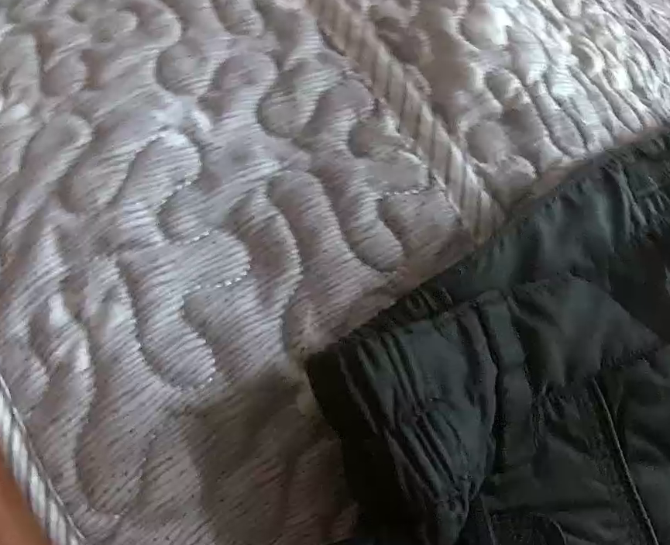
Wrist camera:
The distance from the camera to the point at <177, 463> is 10.4 cm.
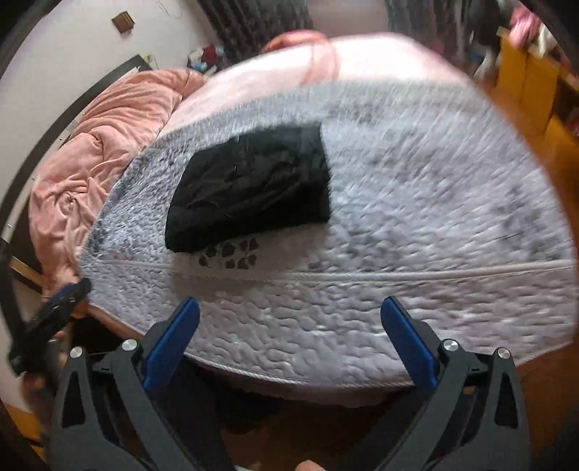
The distance from the camera to the point at <304, 188> is 32.0 cm.
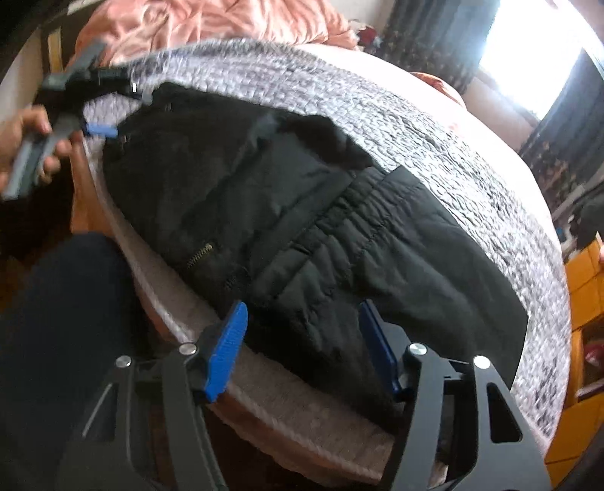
The distance from the camera to the point at <348, 403> is 15.4 cm.
